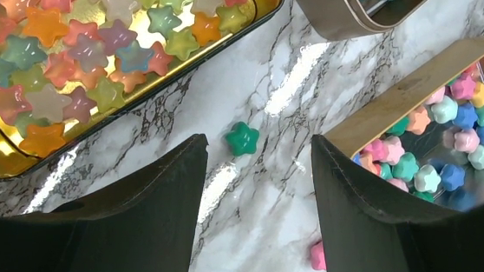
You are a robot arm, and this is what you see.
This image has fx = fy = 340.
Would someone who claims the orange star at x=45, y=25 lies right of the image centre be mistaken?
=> yes
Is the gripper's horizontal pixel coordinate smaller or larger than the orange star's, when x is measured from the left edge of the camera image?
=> larger
